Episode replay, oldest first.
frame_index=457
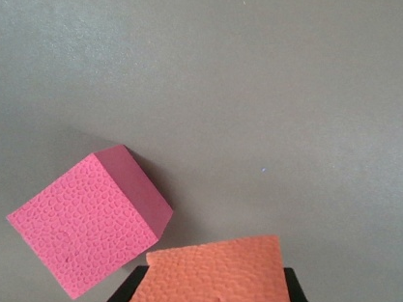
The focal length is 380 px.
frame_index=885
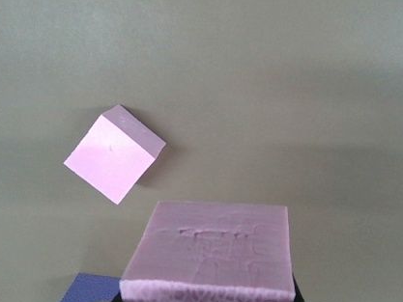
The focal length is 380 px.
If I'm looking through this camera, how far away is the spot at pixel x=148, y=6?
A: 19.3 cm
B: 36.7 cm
B: 36.7 cm
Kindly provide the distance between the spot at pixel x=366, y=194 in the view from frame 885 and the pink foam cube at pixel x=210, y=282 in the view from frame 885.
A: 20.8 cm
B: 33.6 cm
B: 33.6 cm
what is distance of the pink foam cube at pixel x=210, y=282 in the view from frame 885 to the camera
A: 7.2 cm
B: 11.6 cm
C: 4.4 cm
B: 11.6 cm
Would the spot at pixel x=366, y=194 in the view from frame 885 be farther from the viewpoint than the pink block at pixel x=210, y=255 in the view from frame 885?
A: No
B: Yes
B: Yes
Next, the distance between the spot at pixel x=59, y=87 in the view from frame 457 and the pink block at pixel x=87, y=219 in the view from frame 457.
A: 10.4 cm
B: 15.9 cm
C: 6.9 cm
A: 10.4 cm
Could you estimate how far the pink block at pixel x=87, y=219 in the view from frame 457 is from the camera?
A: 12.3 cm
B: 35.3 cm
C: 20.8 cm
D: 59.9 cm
C: 20.8 cm
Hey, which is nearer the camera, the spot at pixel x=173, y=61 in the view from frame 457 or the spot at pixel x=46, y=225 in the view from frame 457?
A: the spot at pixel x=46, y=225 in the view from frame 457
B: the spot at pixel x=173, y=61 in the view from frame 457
A: the spot at pixel x=46, y=225 in the view from frame 457
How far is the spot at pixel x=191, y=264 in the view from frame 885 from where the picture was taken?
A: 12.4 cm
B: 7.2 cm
A: 12.4 cm
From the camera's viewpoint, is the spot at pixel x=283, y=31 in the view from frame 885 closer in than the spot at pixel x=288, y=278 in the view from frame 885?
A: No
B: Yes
A: No
